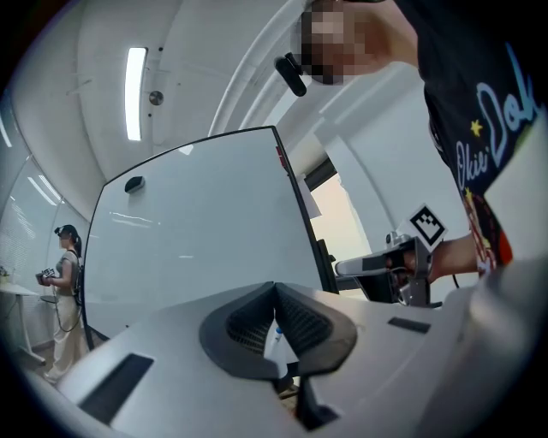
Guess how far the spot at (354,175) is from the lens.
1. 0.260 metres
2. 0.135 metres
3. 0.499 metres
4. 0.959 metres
3
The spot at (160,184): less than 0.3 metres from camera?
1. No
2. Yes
1
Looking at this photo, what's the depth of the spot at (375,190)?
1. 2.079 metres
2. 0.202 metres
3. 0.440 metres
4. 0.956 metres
3
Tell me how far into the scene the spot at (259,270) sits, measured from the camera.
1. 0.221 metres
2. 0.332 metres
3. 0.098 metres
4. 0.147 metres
2
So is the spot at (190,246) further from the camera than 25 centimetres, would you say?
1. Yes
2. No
1
